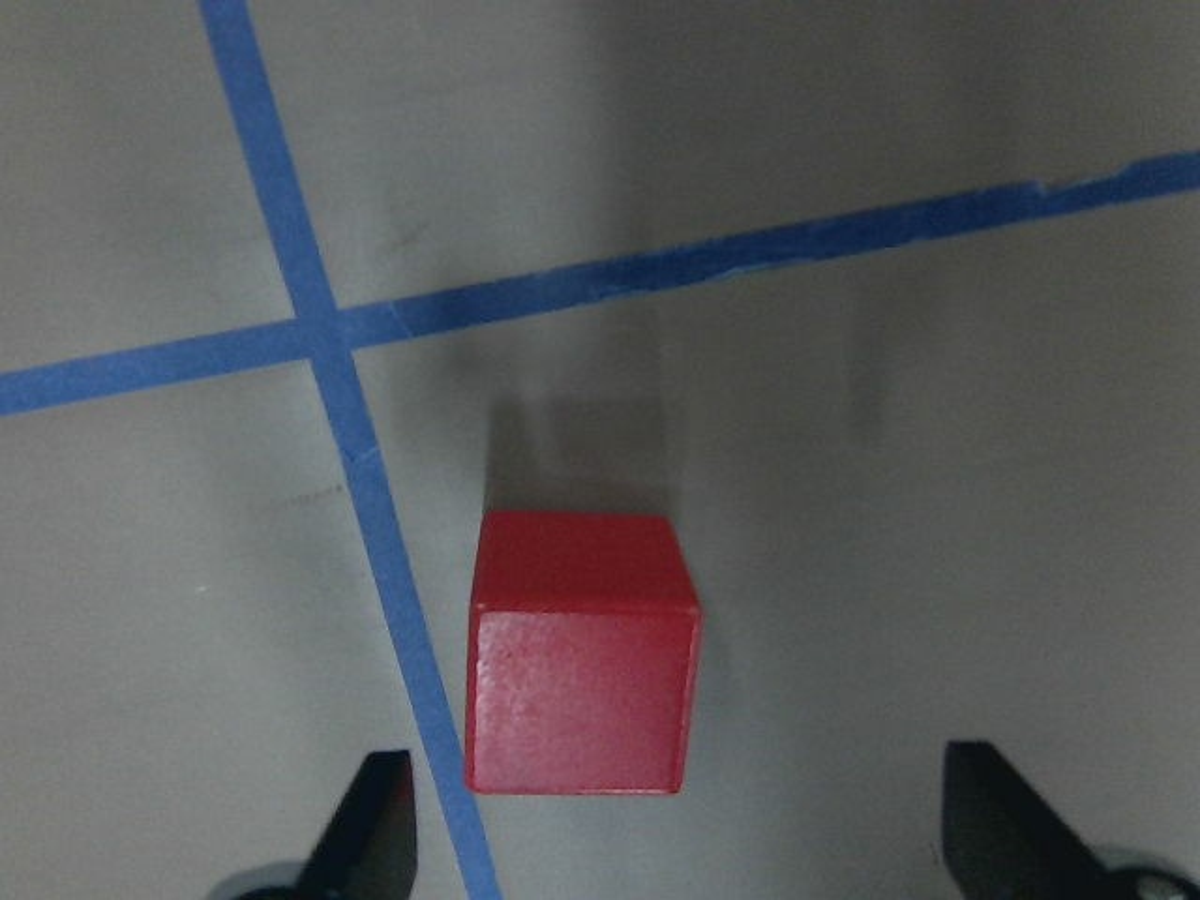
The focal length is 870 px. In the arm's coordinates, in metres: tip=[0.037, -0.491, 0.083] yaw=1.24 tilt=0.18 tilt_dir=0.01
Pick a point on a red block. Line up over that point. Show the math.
Red block: pixel (584, 657)
Where the gripper would land: (653, 676)
Offset right in the image ~ -0.015 m
Offset up in the image ~ 0.004 m
Image right, in the arm's axes = (cos(yaw), sin(yaw)) = (cos(1.24), sin(1.24)) = (0.325, 0.946)
Image up, in the arm's axes = (-sin(yaw), cos(yaw)) = (-0.946, 0.325)
Move = offset right * image right + offset up * image up = -0.015 * (0.325, 0.946) + 0.004 * (-0.946, 0.325) = (-0.009, -0.013) m
Target = tip + move = (0.037, -0.491) + (-0.009, -0.013) = (0.028, -0.504) m
Length of the move = sqrt((-0.009)**2 + (-0.013)**2) = 0.016 m
Already lined up (within 0.02 m)? 0.016 < 0.02, so yes
